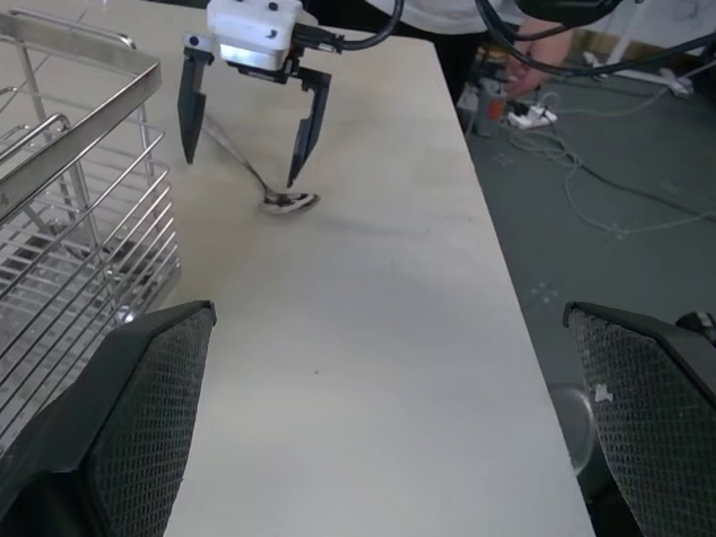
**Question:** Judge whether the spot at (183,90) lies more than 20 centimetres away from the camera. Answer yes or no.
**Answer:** Yes

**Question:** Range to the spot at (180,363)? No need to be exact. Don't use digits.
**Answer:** Eight centimetres

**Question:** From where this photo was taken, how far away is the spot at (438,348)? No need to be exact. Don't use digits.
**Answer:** Thirty-one centimetres

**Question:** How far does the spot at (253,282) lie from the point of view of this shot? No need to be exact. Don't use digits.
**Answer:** Thirty-two centimetres

